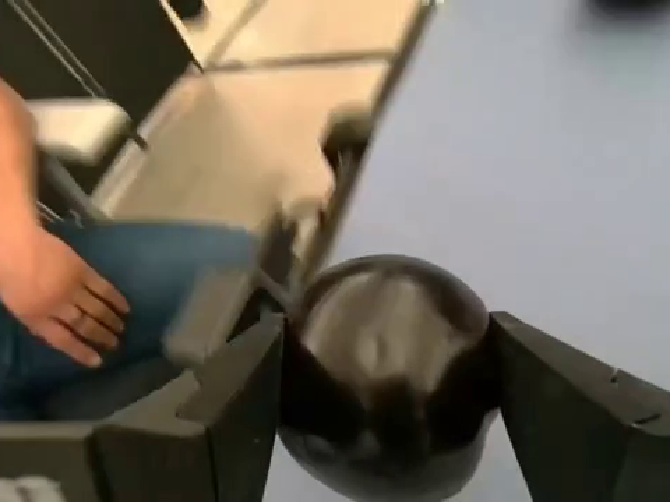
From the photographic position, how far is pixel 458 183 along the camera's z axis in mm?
242

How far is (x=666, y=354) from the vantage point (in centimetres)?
16.2

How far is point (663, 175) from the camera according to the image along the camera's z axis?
0.201m

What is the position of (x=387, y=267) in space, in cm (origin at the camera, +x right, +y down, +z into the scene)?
(1.1, 0.3, 9.5)

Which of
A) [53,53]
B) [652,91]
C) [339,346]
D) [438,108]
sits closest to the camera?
[339,346]

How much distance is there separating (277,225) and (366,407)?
152mm

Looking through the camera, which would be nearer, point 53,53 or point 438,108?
point 438,108

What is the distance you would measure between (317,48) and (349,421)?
1.934 m

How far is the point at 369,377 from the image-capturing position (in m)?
0.083

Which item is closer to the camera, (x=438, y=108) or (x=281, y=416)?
(x=281, y=416)

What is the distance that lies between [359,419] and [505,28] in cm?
30.4

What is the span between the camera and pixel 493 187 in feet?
0.762

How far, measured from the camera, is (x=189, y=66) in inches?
78.81

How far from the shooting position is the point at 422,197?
0.246 metres

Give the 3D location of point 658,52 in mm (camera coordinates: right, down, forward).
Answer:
(177, -109, 242)

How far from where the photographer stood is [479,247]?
0.216 meters

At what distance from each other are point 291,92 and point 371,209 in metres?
1.558

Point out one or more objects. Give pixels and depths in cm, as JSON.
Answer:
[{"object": "dark round fruit", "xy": [378, 335], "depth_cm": 8.5}]
